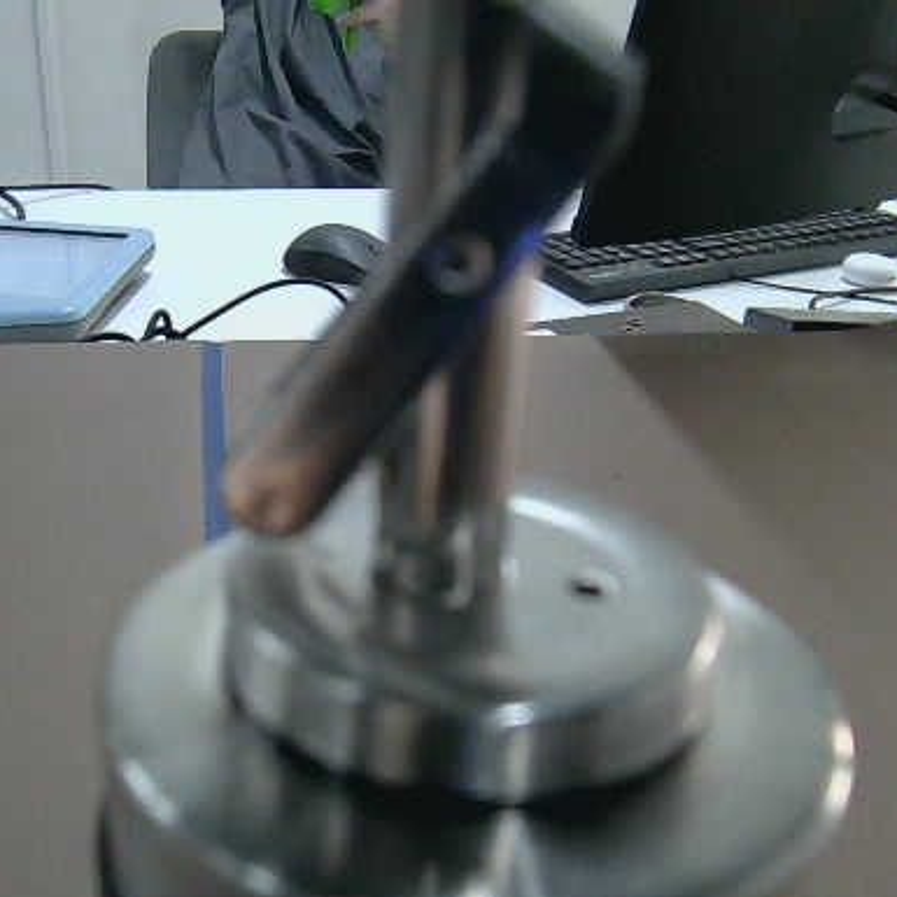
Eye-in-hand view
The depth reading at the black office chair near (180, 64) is 1569 millimeters.
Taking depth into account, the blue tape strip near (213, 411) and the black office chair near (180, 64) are 1247 millimeters apart.
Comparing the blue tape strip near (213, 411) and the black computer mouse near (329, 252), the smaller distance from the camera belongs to the blue tape strip.
